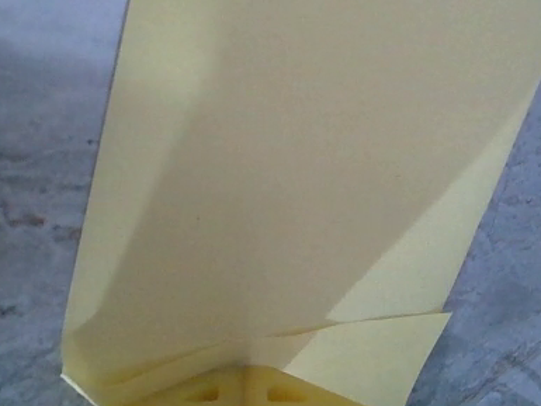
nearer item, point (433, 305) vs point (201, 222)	Point (201, 222)
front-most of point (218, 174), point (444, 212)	Point (218, 174)
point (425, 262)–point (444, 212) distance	0.012 m
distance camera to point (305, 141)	0.081 m
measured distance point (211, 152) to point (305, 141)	0.017 m
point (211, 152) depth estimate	0.069 m
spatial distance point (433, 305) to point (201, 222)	0.083 m
